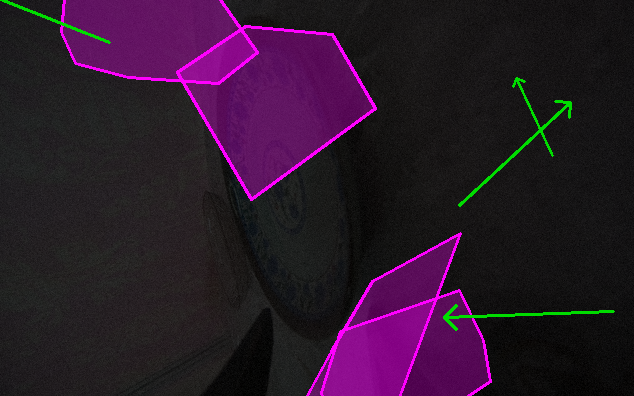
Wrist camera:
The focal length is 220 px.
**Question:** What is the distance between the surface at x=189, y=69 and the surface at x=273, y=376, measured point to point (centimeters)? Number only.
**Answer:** 38.4

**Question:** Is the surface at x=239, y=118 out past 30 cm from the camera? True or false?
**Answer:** False

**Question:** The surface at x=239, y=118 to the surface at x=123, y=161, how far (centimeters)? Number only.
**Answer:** 27.7

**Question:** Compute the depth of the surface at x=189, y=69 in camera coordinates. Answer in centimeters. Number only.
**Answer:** 29.5

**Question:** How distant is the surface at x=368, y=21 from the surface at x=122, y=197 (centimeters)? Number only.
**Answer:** 42.8

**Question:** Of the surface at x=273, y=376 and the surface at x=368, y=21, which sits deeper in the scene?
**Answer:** surface at x=273, y=376

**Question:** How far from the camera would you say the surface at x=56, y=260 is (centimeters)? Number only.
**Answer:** 34.8

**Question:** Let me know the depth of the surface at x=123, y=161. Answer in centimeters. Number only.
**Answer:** 31.7

